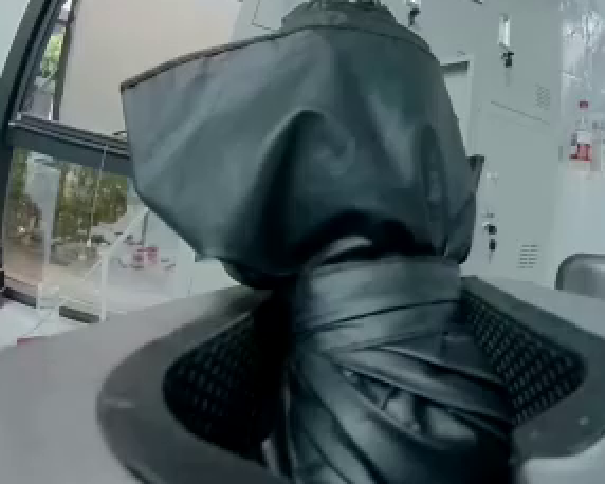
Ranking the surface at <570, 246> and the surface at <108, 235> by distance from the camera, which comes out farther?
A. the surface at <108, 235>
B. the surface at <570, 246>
A

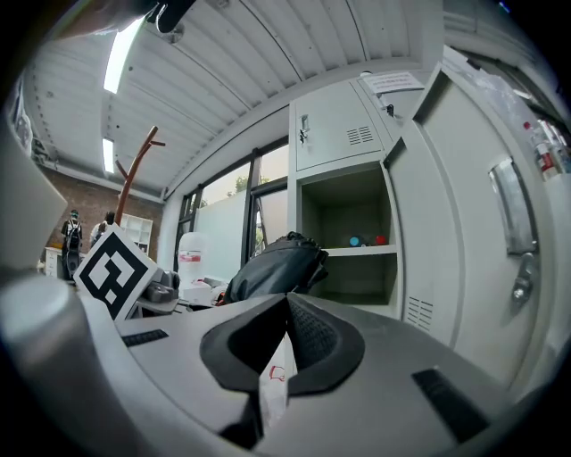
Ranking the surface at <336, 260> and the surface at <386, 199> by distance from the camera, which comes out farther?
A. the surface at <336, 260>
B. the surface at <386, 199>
A

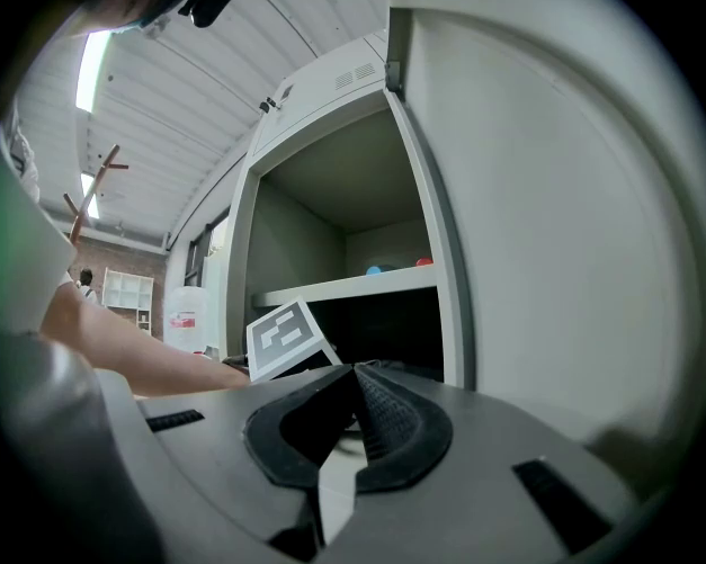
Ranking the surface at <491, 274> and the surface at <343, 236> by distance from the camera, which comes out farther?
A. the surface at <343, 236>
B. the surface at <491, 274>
A

